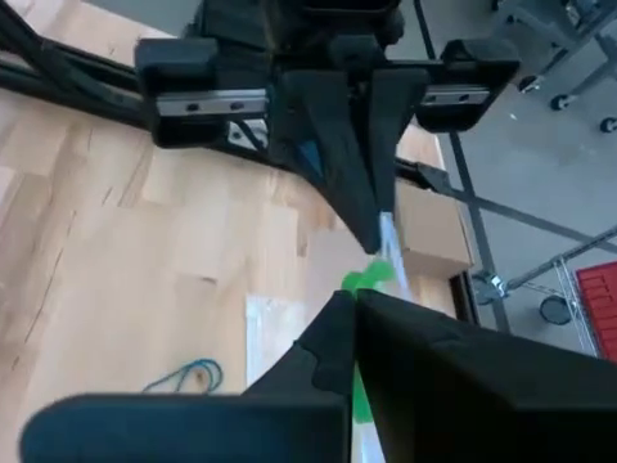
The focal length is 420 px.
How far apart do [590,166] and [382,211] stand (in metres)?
3.264

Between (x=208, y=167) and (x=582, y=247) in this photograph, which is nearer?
(x=208, y=167)

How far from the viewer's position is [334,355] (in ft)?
0.229

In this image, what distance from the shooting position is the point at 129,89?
488 mm

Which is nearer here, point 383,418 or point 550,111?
point 383,418

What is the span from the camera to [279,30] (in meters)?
0.199

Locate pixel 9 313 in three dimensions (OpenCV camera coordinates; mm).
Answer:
(-243, 66, 338)

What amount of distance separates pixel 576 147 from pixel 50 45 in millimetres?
3267

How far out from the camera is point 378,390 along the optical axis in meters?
0.071

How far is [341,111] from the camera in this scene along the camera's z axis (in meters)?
0.182

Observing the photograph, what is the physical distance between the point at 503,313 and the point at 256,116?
168.1 cm

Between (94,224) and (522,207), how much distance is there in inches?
87.01

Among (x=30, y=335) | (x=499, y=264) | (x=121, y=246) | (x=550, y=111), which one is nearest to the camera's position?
(x=30, y=335)

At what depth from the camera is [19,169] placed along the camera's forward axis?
0.401 metres

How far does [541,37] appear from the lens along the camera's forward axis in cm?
348.4

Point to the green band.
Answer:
(365, 278)

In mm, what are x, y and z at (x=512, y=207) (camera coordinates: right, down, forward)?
(1048, -122, 2124)

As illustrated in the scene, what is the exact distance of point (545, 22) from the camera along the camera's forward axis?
2.755 metres
